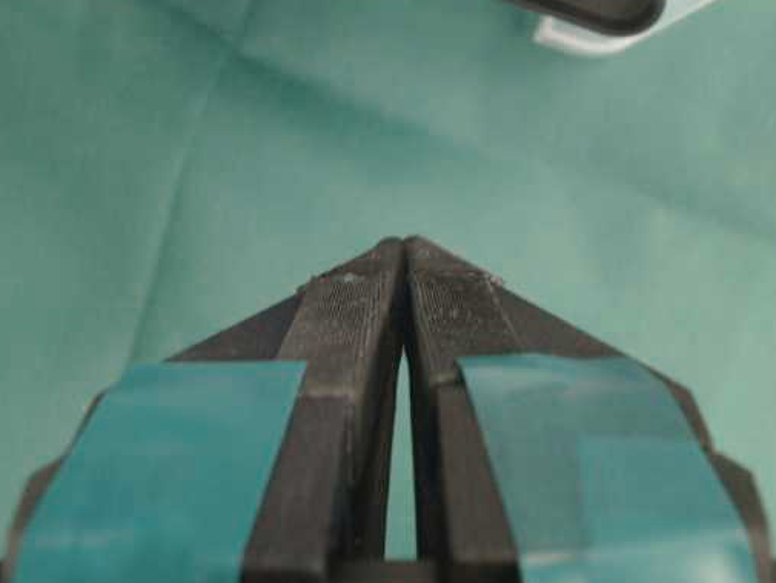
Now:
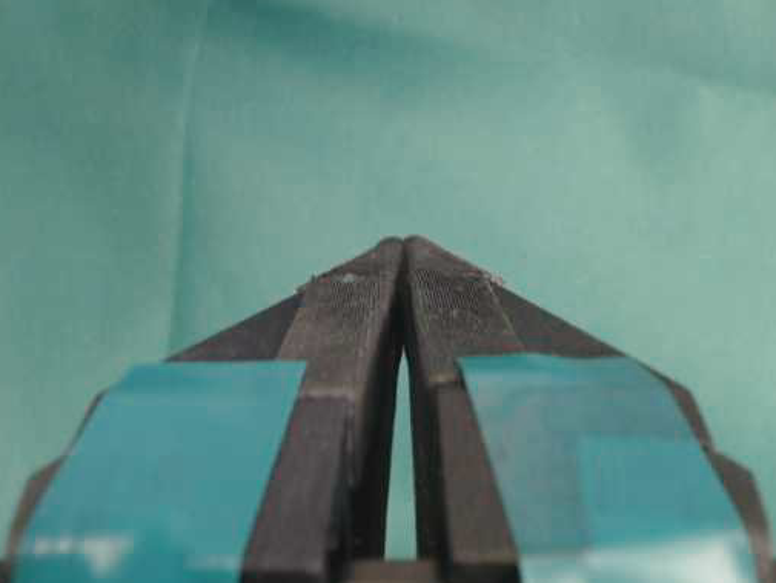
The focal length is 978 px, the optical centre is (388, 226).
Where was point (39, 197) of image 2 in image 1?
[24, 220]
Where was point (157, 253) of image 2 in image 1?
[130, 290]
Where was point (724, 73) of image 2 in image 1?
[680, 198]
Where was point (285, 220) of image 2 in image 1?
[258, 276]
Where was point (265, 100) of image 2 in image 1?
[259, 161]
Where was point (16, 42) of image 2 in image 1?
[32, 71]
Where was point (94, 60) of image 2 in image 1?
[104, 99]
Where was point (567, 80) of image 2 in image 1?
[539, 184]
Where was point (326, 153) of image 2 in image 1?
[308, 218]
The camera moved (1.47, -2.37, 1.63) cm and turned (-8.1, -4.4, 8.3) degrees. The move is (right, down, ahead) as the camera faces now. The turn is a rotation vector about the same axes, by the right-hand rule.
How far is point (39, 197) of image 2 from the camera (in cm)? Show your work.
Same point in image 1: (24, 220)
Lens distortion: small
Without the rotation = (24, 220) rotated by (8.1, 4.4, -8.3) degrees = (98, 130)
Disparity in y = 130 − 197 = -67 px
Pixels from centre = 130 − 226 = -96 px
Depth = (focal length × move down − pixels from centre × move ahead) / disparity = (978 × (-2.37) − (-96) × 1.63) / (-67) = (-2317.86 − (-156.48)) / (-67) = -2161.38 / (-67) = 32.3 cm
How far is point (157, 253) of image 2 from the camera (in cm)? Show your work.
Same point in image 1: (130, 290)
Lens distortion: small
Without the rotation = (130, 290) rotated by (8.1, 4.4, -8.3) degrees = (211, 183)
Disparity in y = 183 − 253 = -70 px
Pixels from centre = 183 − 226 = -43 px
Depth = (focal length × move down − pixels from centre × move ahead) / disparity = (978 × (-2.37) − (-43) × 1.63) / (-70) = (-2317.86 − (-70.09)) / (-70) = -2247.77 / (-70) = 32.1 cm
